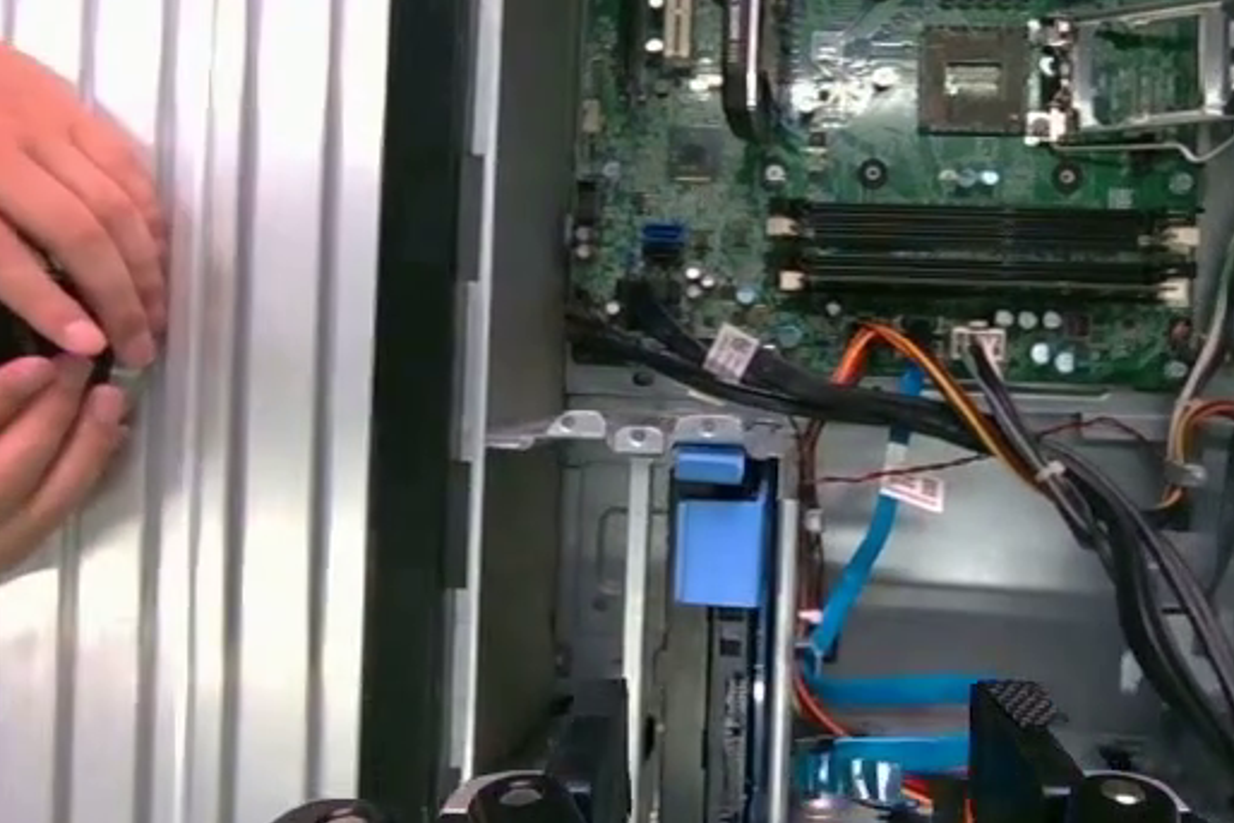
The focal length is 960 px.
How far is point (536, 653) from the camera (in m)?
0.360
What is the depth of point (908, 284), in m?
0.364
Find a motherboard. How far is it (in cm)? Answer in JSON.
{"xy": [899, 8], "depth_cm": 38.0}
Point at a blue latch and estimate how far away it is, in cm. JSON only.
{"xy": [723, 529], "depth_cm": 24.1}
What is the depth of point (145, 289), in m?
0.408
